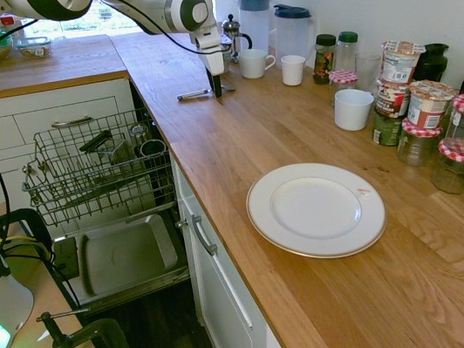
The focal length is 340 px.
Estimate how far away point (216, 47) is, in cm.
94.9
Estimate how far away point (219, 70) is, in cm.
96.6
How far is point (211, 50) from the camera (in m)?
0.94
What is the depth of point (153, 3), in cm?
86.8
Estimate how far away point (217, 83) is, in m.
1.04
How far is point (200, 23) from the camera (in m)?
0.88
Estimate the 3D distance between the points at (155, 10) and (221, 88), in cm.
28.9
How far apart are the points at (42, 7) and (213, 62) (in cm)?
49.4
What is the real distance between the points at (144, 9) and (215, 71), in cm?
23.8
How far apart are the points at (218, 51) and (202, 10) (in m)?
0.11
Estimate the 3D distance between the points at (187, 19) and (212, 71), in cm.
16.0
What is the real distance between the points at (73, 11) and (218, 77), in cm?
53.2
